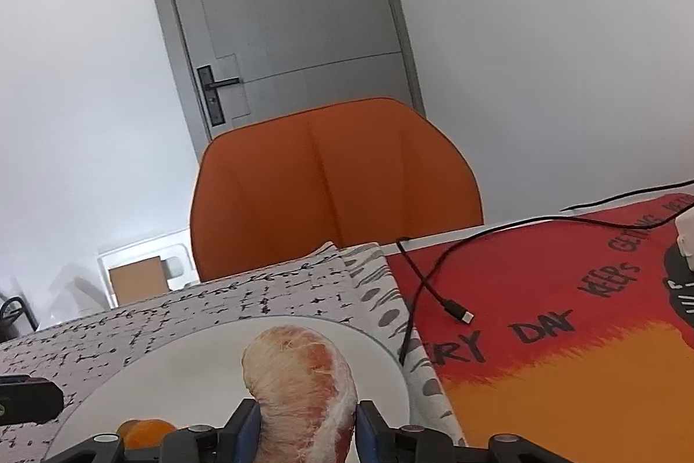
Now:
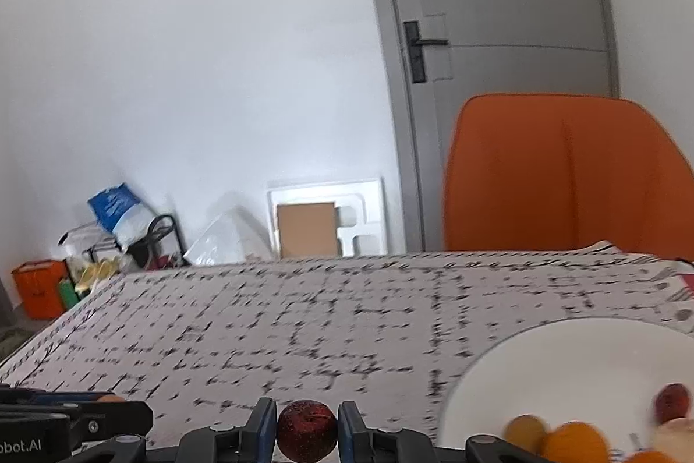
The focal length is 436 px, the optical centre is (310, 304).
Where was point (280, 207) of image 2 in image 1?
[112, 270]
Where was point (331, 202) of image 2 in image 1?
[156, 256]
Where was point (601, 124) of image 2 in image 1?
[349, 128]
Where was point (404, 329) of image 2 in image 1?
[104, 368]
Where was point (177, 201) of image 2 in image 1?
[22, 283]
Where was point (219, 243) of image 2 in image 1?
[63, 316]
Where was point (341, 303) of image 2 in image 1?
[70, 356]
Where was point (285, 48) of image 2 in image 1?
[93, 116]
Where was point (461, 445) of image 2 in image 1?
[69, 448]
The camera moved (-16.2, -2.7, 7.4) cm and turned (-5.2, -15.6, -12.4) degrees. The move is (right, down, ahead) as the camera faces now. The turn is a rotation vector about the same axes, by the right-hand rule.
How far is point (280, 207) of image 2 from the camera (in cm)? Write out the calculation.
Same point in image 1: (112, 270)
Lens distortion: too large to triangulate
Estimated depth: about 173.5 cm
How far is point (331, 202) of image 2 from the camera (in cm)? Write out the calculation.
Same point in image 1: (156, 256)
Lens distortion: too large to triangulate
Estimated depth: about 167.9 cm
